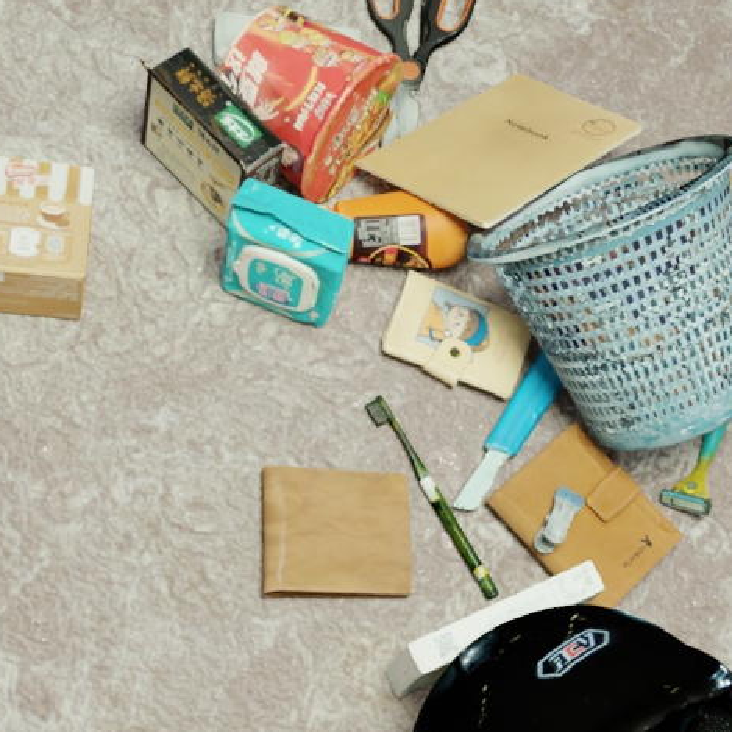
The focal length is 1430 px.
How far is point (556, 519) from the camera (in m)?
1.10
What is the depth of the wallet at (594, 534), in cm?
114.8
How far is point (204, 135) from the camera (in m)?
1.09
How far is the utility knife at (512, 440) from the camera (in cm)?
117.0
